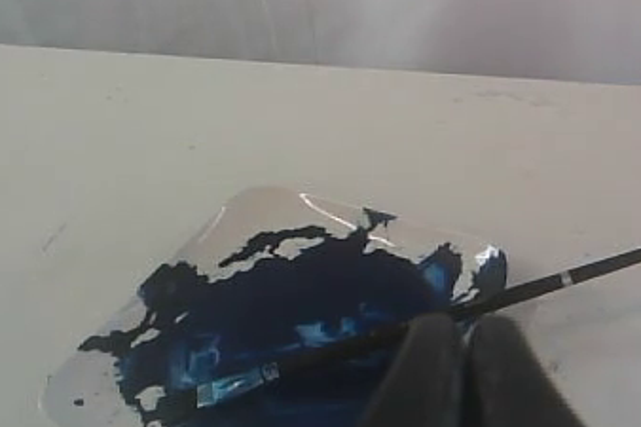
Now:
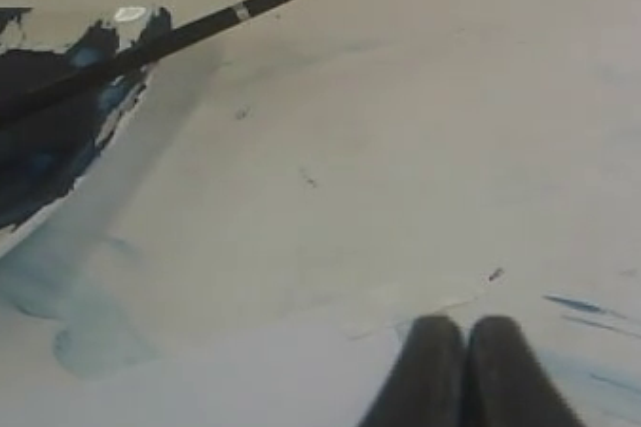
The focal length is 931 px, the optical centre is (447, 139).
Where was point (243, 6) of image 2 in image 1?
[568, 274]
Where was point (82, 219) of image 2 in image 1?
out of view
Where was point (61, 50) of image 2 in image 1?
[416, 261]
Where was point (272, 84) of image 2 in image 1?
[580, 338]
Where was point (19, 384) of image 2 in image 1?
out of view
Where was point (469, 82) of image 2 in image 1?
out of view
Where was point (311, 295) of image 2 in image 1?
out of view
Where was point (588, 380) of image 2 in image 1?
out of view
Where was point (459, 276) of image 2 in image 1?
out of view
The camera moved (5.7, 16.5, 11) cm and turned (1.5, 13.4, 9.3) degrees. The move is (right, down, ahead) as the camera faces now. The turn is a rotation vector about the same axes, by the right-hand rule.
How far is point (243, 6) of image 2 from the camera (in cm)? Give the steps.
Match in image 1: (568, 274)
Lens distortion: small
Without the rotation = (568, 274) rotated by (-1.5, -13.4, -9.3) degrees = (372, 295)
Shift in y = 295 - 6 = 289 px
Pixels from centre = 295 - 139 = 156 px
Depth = (focal length * move down - pixels from centre * move ahead) / shift = (931 * 16.5 - 156 * 11) / 289 = (15361.5 - 1716) / 289 = 13645.5 / 289 = 47.2 cm
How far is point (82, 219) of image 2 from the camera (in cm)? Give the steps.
Match in image 1: out of view, so can't triangulate
Depth: about 40.7 cm
